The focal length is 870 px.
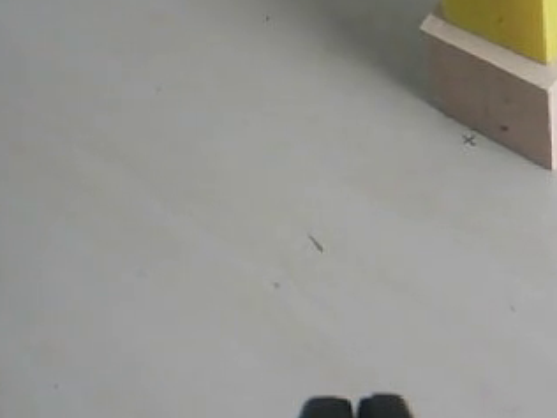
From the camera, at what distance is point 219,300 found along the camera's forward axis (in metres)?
0.494

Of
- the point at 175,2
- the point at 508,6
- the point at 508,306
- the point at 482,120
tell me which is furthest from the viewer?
the point at 175,2

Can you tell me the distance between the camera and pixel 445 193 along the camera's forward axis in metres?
0.483

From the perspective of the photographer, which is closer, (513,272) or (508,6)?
(508,6)

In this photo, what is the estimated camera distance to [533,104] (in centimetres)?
42.4

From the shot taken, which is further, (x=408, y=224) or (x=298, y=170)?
(x=298, y=170)

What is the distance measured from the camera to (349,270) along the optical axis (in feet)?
1.569

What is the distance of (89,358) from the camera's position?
502mm

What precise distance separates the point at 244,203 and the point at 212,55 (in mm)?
117

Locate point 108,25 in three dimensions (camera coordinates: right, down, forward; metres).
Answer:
(-0.118, -0.128, 0.620)

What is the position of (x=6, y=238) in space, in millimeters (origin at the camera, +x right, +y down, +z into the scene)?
(-169, 19, 559)

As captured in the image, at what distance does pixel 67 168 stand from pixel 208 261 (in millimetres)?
126

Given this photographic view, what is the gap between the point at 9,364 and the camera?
1.693 ft

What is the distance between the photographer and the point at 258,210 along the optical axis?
51.4cm

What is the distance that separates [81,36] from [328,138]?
209 millimetres

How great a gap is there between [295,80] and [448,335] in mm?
197

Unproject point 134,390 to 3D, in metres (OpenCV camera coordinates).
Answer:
(-0.078, 0.100, 0.484)

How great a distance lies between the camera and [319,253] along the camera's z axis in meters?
0.489

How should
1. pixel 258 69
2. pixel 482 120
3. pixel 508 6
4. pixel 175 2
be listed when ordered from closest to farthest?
pixel 508 6 < pixel 482 120 < pixel 258 69 < pixel 175 2

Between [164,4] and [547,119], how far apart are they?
0.300 metres

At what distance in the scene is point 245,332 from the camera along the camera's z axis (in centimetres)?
48.0

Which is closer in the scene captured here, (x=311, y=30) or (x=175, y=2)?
(x=311, y=30)

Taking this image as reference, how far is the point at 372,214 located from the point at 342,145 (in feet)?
0.169
